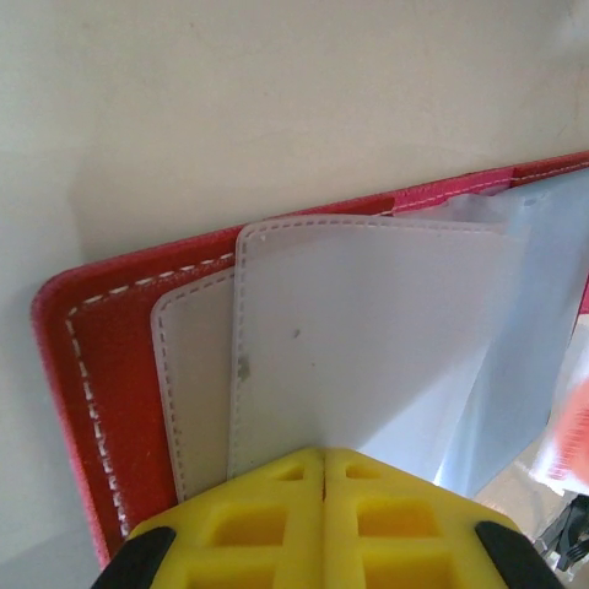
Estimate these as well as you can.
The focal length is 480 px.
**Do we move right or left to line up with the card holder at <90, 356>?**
Going by the photo, left.

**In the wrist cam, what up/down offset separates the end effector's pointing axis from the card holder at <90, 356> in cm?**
4.1 cm up in the tool frame.

